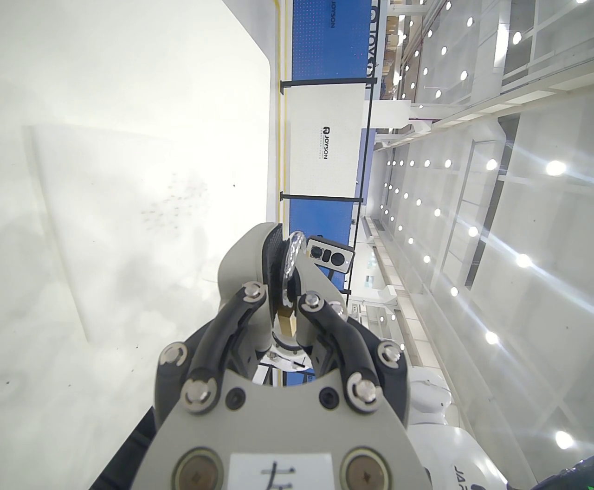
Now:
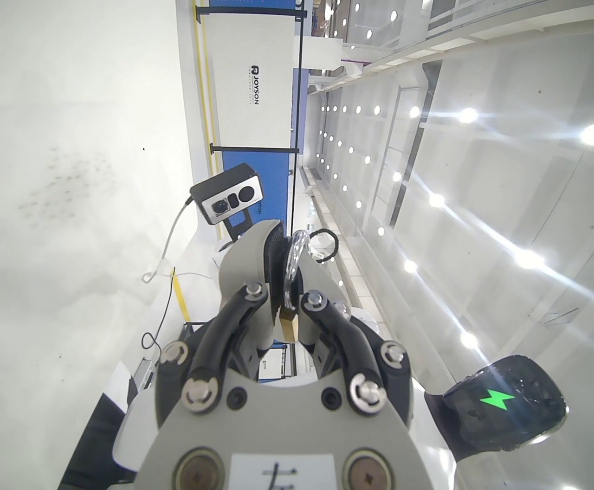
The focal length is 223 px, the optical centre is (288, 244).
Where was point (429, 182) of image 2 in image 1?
[513, 240]
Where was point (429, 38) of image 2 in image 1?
[504, 93]
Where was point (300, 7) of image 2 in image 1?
[371, 76]
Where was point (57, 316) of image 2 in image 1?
[145, 309]
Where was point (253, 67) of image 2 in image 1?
[325, 128]
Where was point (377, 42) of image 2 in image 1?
[447, 101]
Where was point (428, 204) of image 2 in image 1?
[513, 265]
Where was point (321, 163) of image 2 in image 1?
[385, 214]
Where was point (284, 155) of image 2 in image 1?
[348, 204]
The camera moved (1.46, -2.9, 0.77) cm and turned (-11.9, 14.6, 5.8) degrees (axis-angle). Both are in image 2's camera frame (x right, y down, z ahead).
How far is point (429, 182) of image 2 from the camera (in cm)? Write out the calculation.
In image 1: (513, 240)
Lens distortion: too large to triangulate
Depth by eye ~ 451.5 cm
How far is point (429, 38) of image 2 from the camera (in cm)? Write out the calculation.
In image 1: (504, 93)
Lens distortion: too large to triangulate
Depth by eye ~ 383.4 cm
